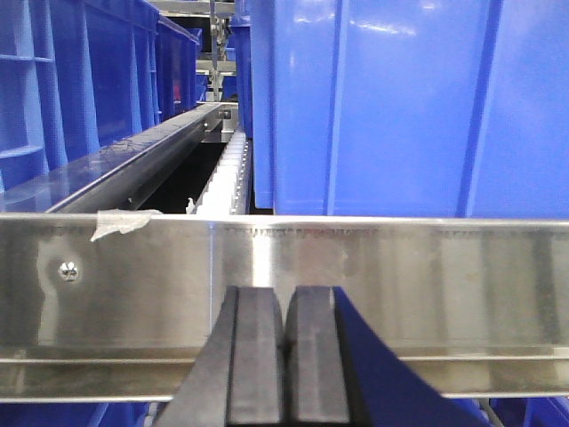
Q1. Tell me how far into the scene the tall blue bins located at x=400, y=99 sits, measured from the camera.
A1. Its depth is about 21.5 cm.

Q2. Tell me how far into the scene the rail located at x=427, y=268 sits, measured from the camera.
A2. Its depth is about 22.5 cm.

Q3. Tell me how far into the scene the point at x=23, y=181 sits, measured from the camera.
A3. Its depth is about 25.4 cm.

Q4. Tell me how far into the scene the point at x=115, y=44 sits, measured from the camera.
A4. Its depth is about 42.8 cm.

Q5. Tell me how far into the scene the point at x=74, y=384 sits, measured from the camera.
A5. Its depth is about 21.3 cm.

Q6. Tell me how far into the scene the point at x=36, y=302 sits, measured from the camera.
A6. Its depth is about 20.5 cm.

